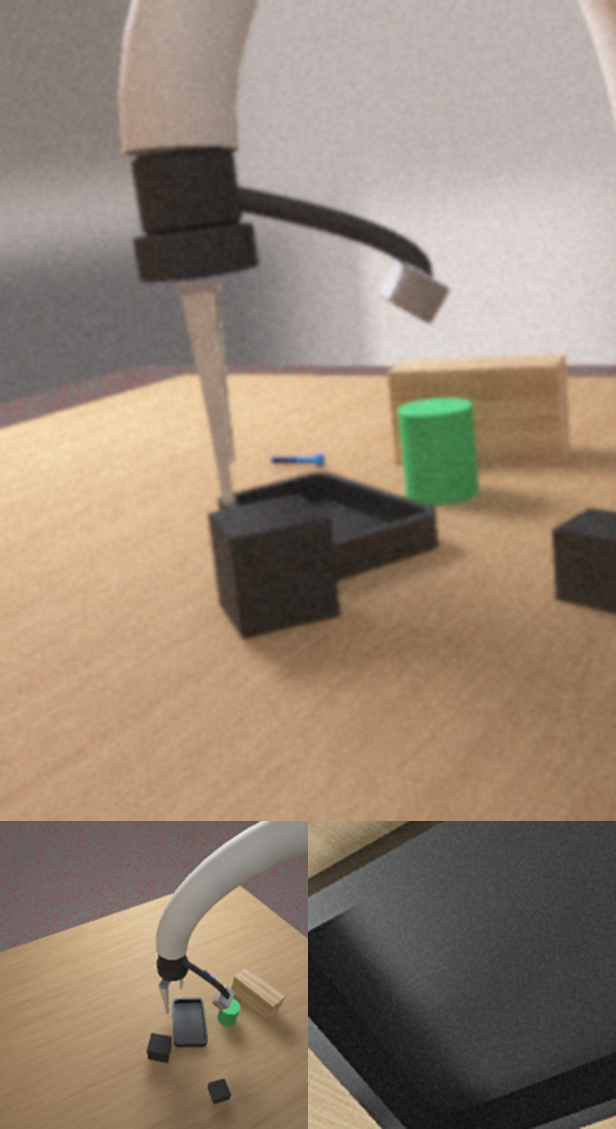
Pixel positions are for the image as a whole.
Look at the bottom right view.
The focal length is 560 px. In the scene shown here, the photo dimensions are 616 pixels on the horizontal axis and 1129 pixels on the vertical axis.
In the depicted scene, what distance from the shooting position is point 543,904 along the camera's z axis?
0.409ft

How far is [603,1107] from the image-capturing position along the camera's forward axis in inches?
5.15

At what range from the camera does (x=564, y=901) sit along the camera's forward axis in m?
0.124

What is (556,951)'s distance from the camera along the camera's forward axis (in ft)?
0.426
